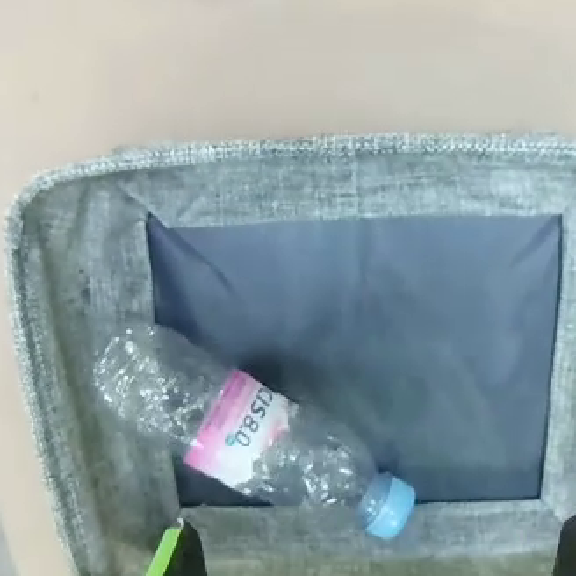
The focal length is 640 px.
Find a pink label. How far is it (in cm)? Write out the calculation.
Pixel: (244, 422)
Edge pixels: (215, 476), (265, 388)
Span in the image = sqrt((265 - 215)^2 + (476 - 388)^2) = 101 px
Real span: about 4.9 cm
Distance from the camera = focal length * real span / span in the image = 640 * 4.9 / 101 = 31.0 cm
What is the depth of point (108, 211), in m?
0.298
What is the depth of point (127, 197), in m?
0.295
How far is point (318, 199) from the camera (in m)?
0.297
